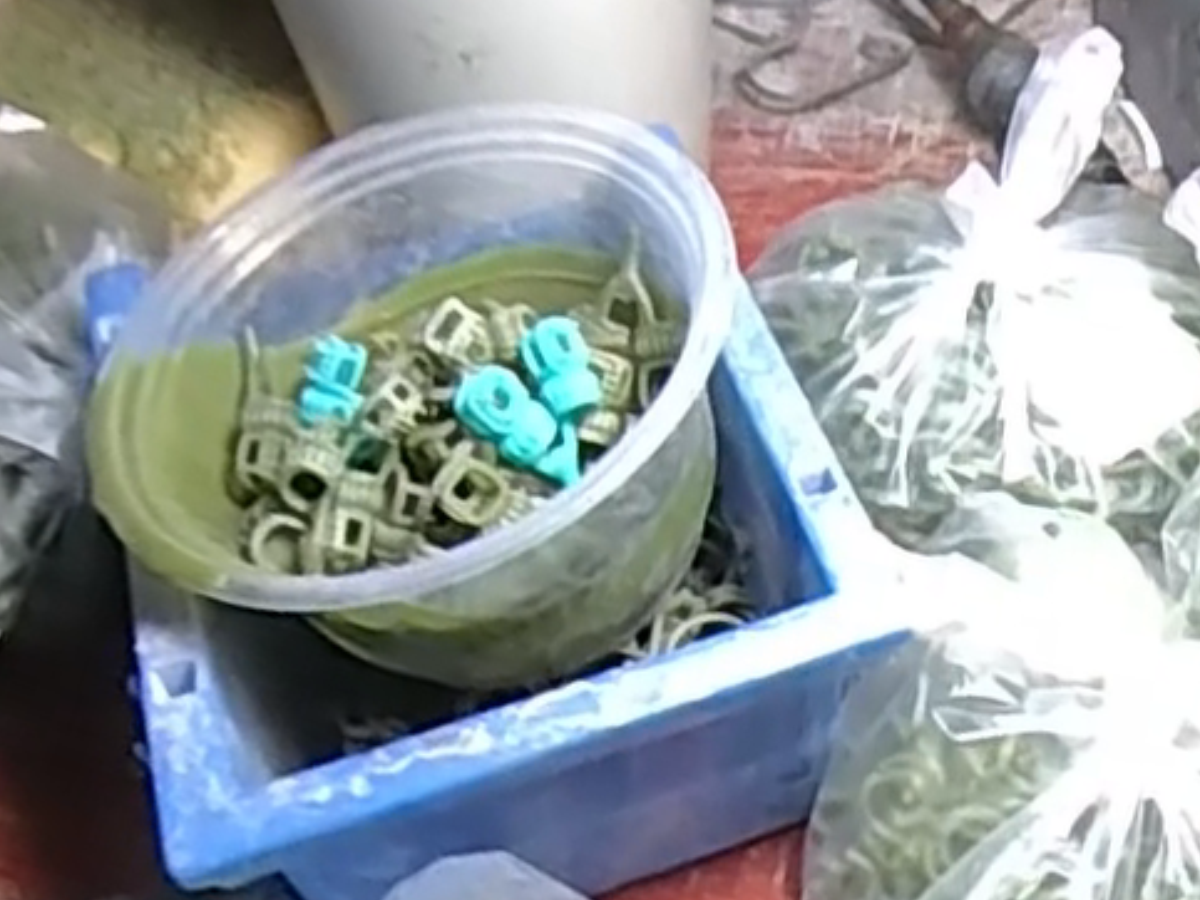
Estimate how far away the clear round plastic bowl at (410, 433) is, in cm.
29.3
